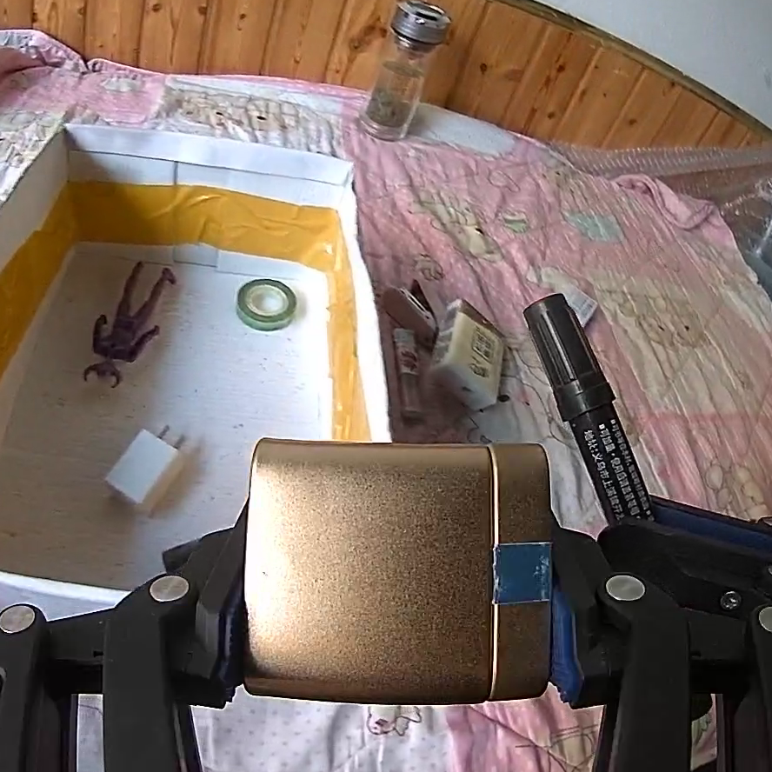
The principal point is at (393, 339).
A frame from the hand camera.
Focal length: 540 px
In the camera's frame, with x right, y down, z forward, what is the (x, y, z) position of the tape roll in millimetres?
[-102, -34, 413]
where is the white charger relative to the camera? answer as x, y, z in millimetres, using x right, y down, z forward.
[-143, 70, 282]
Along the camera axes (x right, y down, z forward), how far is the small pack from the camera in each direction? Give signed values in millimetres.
[57, 9, 403]
